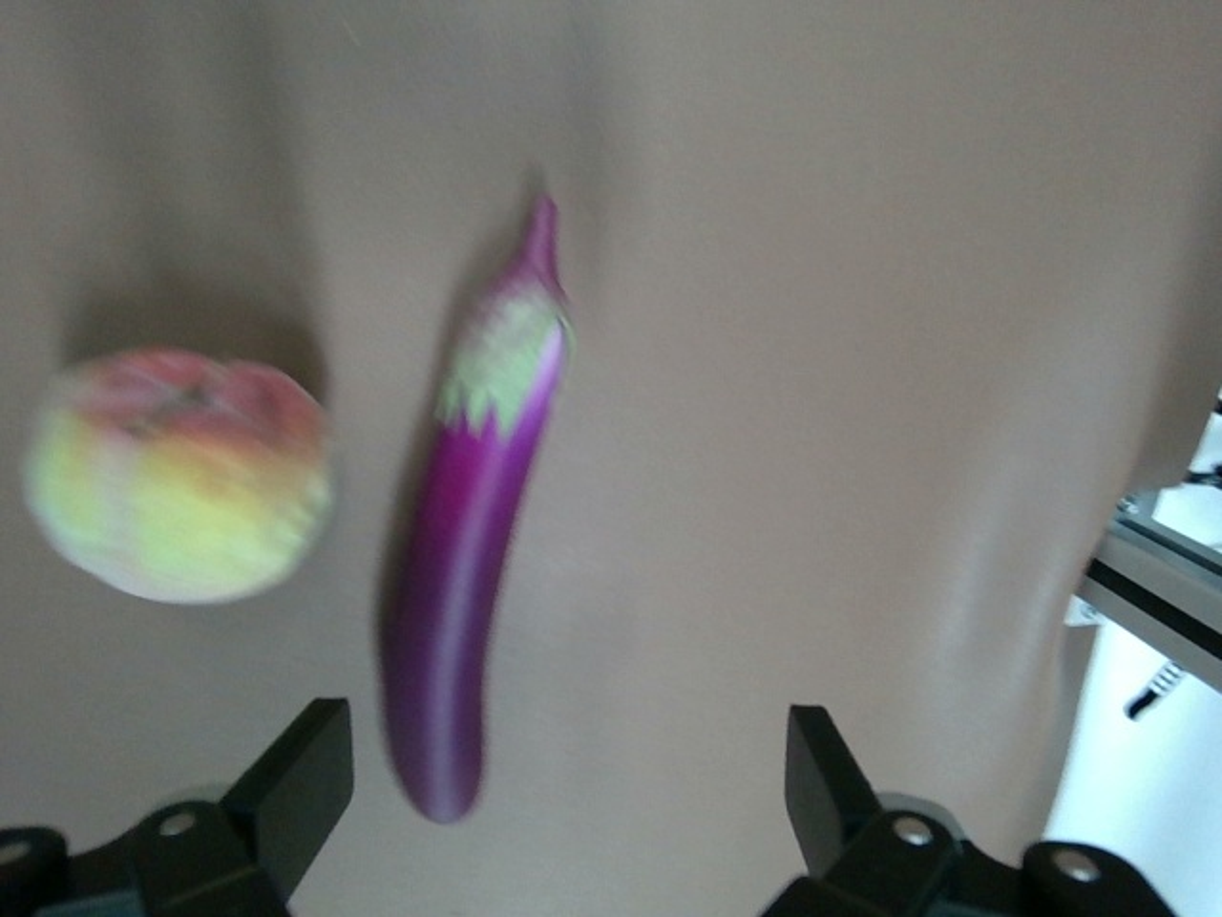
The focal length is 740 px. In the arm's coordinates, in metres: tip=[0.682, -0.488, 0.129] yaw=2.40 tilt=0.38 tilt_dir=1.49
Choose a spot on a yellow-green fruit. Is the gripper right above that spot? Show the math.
Yellow-green fruit: pixel (176, 472)
Going straight down, the gripper lands at: (514, 535)
Offset right in the picture ≈ -0.086 m
Offset up in the picture ≈ 0.050 m
Picture right, in the arm's axes = (cos(yaw), sin(yaw)) = (cos(2.40), sin(2.40)) = (-0.737, 0.675)
Picture up, in the arm's axes = (-sin(yaw), cos(yaw)) = (-0.675, -0.737)
Move = offset right × picture right + offset up × picture up = -0.086 × (-0.737, 0.675) + 0.050 × (-0.675, -0.737) = (0.030, -0.095) m
Target = tip + move = (0.682, -0.488) + (0.030, -0.095) = (0.712, -0.583) m
Length of the move = √(0.030² + (-0.095)²) = 0.100 m
Lined up (within 0.02 m)? 0.100 ≥ 0.02, so no
